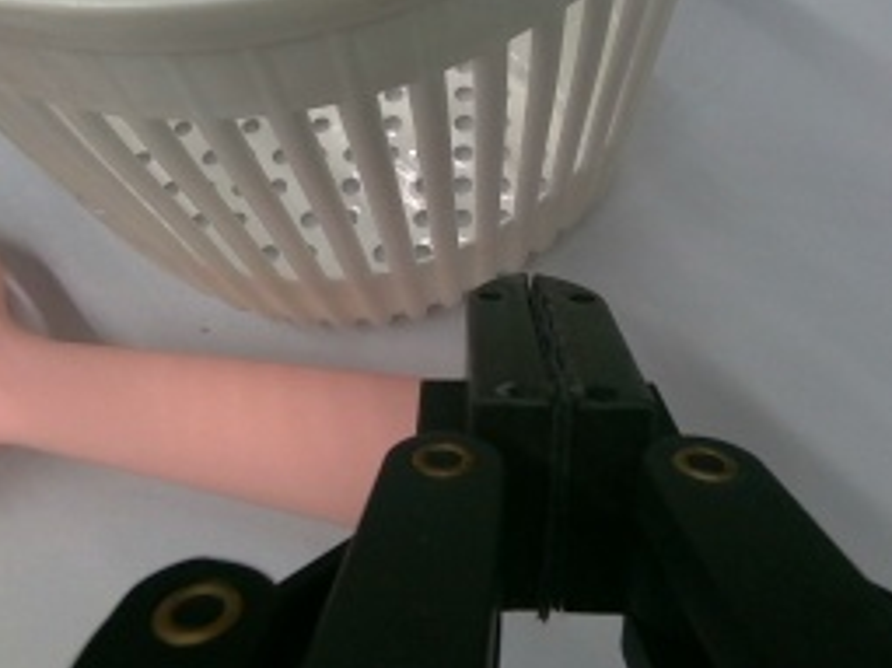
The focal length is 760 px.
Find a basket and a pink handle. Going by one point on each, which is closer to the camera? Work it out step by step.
Basket: at (292, 71), depth ≈ 7.9 cm
Pink handle: at (201, 421), depth ≈ 13.2 cm
Comparison: 7.9 < 13.2
Answer: basket
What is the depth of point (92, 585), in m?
0.15
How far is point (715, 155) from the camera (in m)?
0.17
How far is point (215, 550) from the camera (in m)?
0.15
